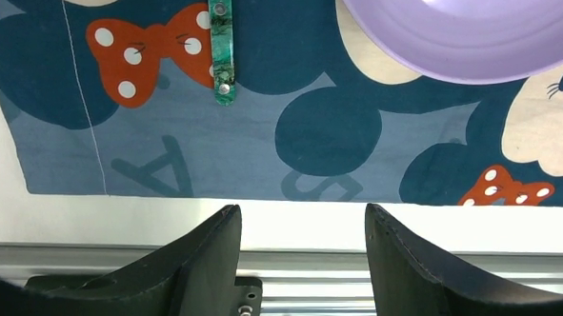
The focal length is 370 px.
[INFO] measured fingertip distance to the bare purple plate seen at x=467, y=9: 6.0 inches
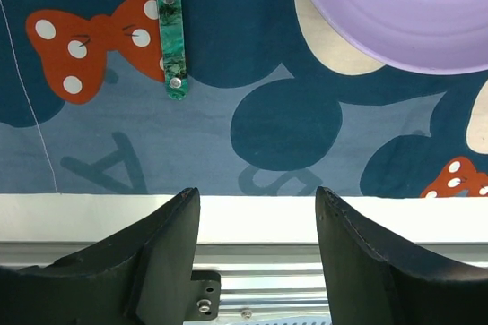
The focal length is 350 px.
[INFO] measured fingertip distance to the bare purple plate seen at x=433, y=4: 5.5 inches
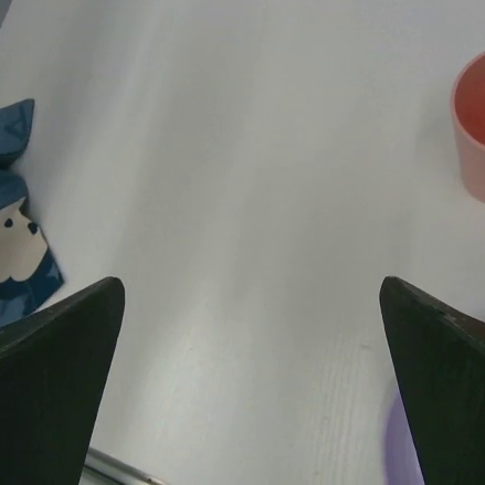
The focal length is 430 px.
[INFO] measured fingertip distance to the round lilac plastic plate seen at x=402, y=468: 11.5 inches
